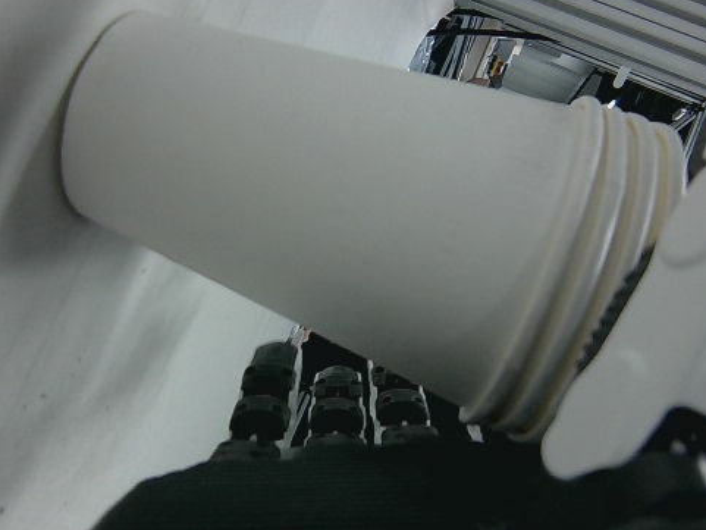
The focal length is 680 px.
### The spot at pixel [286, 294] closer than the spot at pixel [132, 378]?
Yes

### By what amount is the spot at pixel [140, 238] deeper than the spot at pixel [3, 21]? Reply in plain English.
3.5 centimetres.

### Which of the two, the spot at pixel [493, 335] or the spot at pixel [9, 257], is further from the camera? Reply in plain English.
The spot at pixel [9, 257] is farther.

